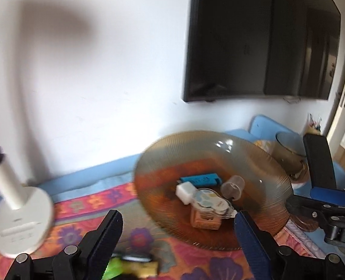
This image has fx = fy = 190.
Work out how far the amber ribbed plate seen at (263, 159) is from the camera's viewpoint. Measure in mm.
342 mm
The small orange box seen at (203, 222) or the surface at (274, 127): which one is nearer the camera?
the small orange box seen at (203, 222)
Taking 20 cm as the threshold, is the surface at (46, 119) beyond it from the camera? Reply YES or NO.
YES
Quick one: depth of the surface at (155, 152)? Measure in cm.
34.2 cm
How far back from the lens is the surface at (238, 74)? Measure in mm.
350 mm
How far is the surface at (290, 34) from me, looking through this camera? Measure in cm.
36.7 cm
